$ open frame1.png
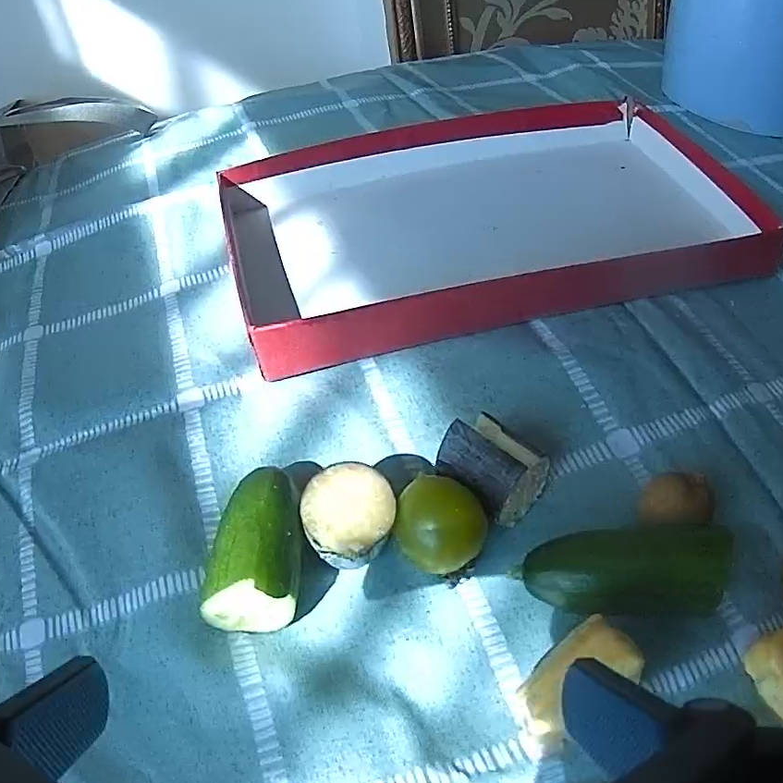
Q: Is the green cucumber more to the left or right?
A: Left.
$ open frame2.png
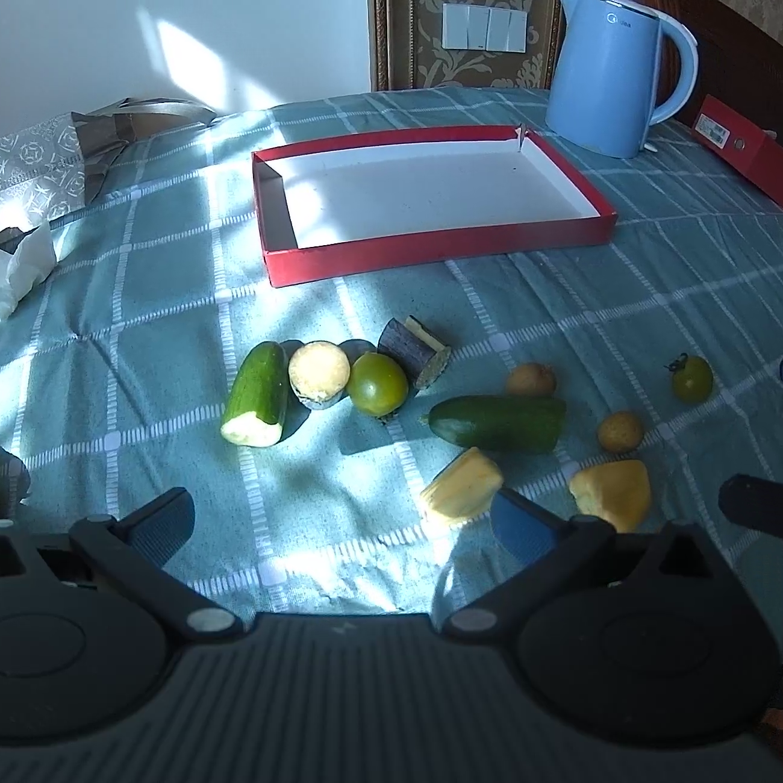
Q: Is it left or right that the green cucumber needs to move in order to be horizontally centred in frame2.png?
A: Right.
